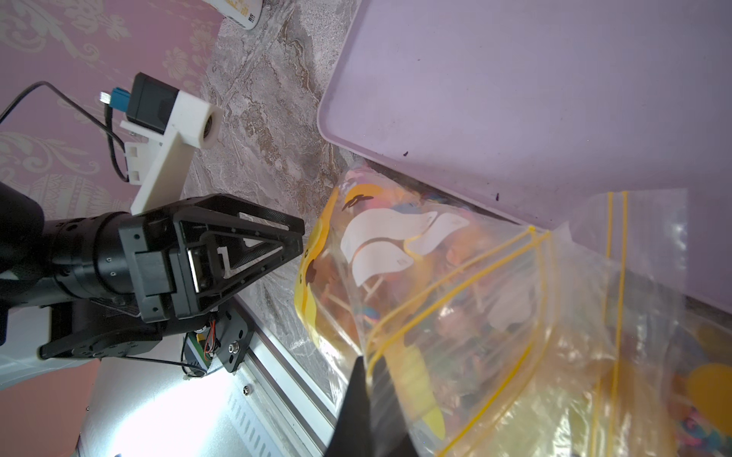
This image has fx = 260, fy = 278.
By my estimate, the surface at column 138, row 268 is 16 centimetres from the camera.
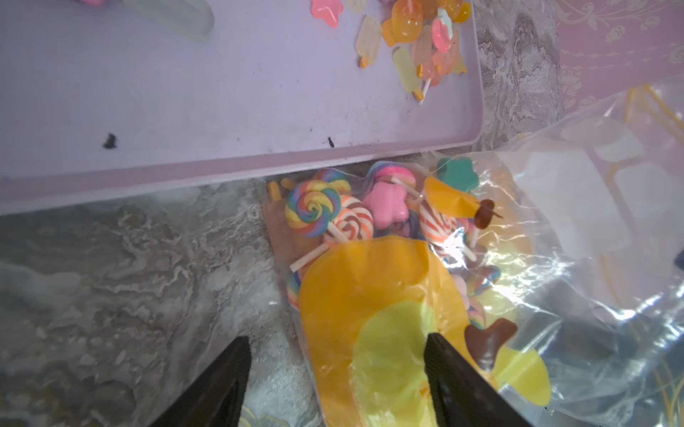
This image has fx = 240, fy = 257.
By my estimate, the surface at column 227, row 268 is 10 centimetres from the camera.
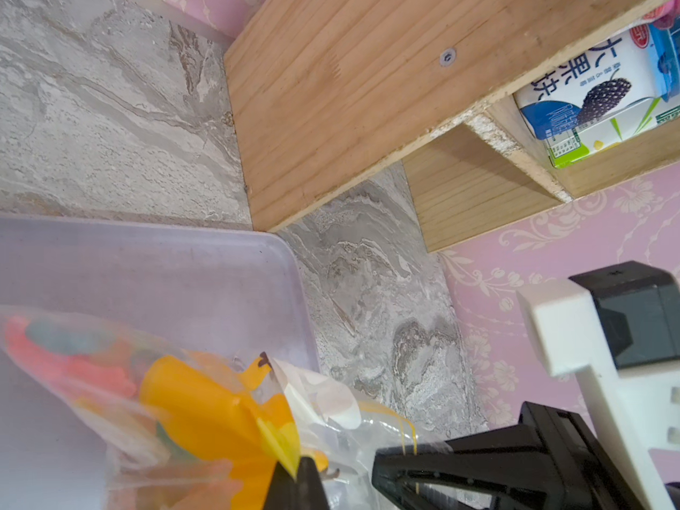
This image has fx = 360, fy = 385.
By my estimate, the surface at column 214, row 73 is 37 centimetres from the camera.
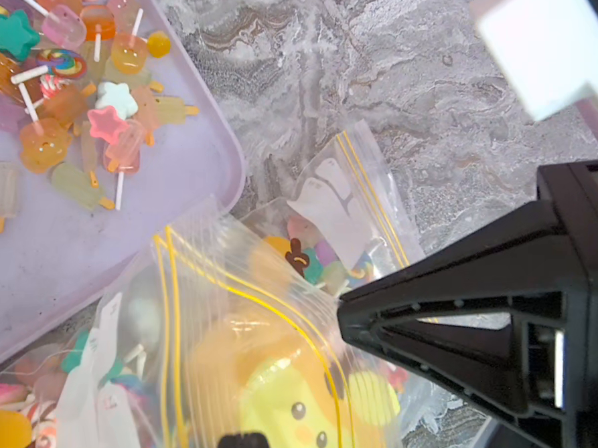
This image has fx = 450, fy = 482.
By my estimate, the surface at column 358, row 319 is 18 centimetres from the camera.
